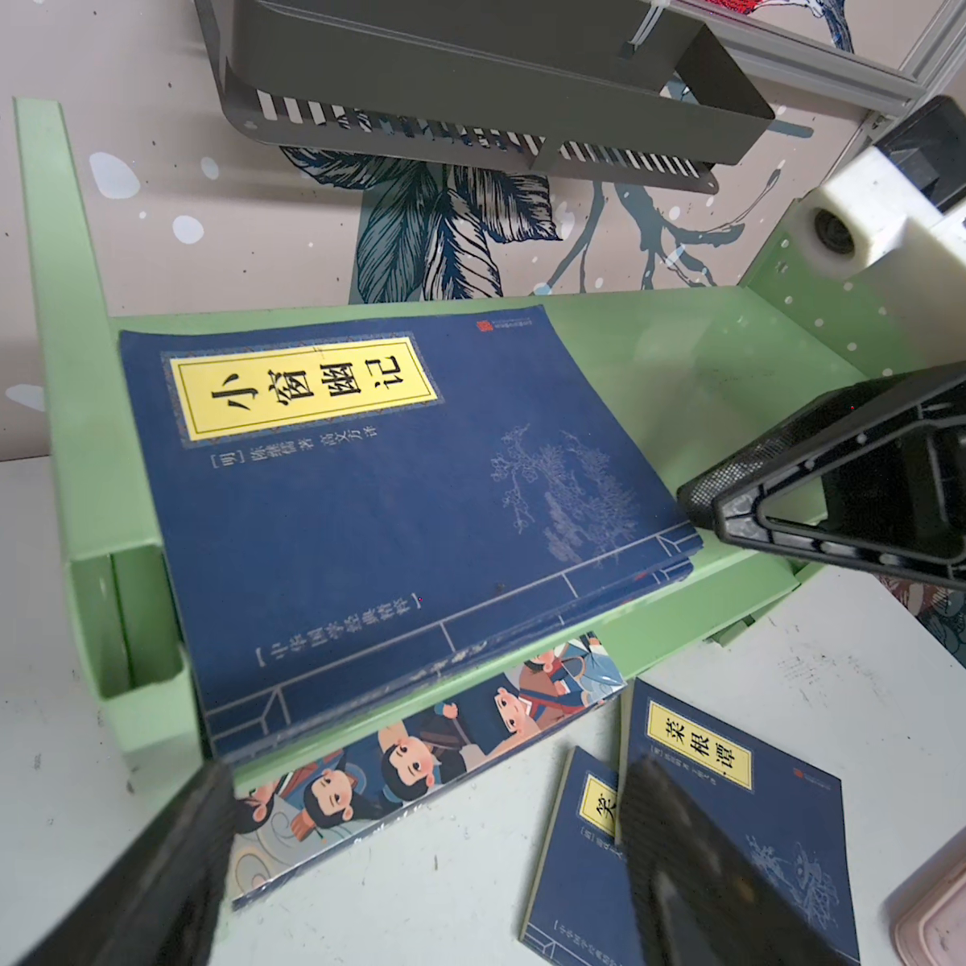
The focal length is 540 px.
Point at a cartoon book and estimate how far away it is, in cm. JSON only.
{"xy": [319, 807], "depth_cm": 25.0}
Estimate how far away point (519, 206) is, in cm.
58.3
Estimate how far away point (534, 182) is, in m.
0.570
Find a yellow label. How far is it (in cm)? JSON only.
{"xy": [303, 384], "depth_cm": 19.6}
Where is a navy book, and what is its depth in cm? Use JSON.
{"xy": [415, 505], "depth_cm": 18.4}
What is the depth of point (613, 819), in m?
0.414
